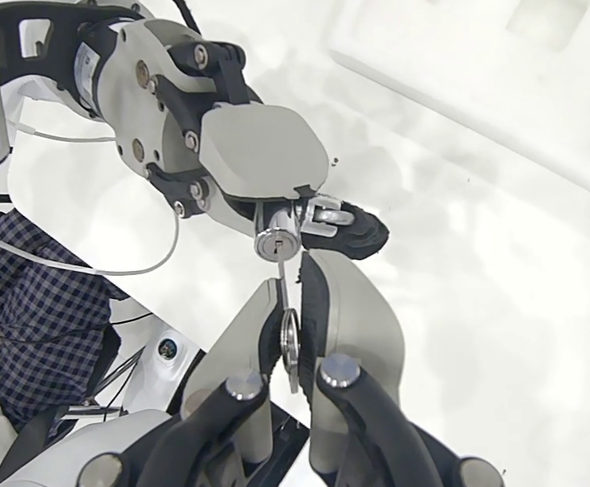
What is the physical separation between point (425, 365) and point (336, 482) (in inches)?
13.60

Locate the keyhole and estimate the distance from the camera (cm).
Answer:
[277,243], 15.0 cm

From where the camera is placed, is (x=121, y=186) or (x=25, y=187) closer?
(x=121, y=186)

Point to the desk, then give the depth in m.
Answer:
(523, 368), 0.361 m

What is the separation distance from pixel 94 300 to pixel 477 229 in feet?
2.237

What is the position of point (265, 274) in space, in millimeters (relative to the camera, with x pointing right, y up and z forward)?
(-36, -38, 454)

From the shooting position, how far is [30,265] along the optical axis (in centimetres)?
72.5

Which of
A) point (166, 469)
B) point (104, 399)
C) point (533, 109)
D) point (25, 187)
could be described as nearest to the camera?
point (166, 469)

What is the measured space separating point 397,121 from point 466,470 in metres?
0.367

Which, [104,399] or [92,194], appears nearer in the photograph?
[92,194]

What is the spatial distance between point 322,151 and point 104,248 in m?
0.464

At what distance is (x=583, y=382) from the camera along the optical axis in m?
0.342

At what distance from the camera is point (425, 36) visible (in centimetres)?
34.2

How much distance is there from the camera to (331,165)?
1.365 feet

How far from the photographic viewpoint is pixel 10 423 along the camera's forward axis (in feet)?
2.280

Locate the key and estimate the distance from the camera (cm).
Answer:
[286, 339], 11.2 cm

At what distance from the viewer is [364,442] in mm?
70

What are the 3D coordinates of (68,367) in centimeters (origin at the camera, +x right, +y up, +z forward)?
(-44.4, -24.2, 72.5)

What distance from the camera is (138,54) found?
181 mm

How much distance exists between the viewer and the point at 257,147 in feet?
0.513
